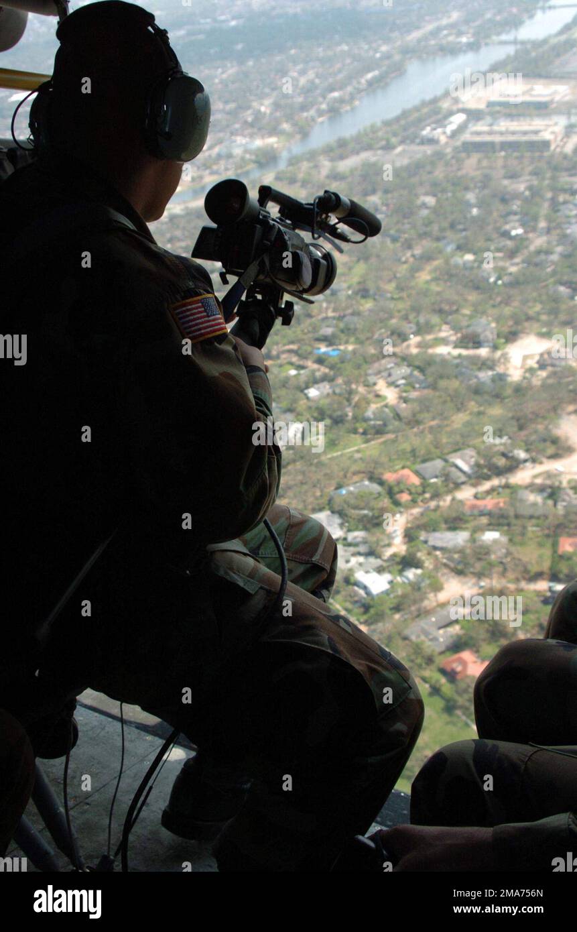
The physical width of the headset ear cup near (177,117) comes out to 0.09 metres.
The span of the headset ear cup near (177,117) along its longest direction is 0.13 metres.
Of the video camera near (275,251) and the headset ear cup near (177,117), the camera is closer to the headset ear cup.
